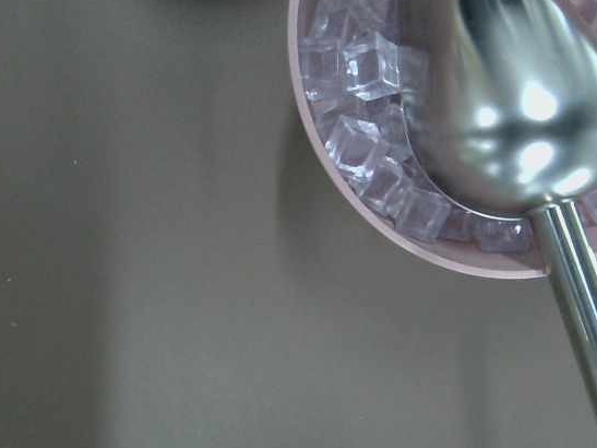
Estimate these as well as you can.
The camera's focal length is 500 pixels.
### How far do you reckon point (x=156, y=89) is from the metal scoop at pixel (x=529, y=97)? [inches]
approx 7.6 in

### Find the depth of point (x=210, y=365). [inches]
Point (x=210, y=365) sits about 11.8 in away.

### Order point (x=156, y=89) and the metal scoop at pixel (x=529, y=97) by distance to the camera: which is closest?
The metal scoop at pixel (x=529, y=97).

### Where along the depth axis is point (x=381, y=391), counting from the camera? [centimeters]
Roughly 31.7 cm from the viewpoint.

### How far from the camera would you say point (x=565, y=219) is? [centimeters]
Its depth is about 21.1 cm.

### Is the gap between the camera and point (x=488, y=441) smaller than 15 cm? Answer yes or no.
No

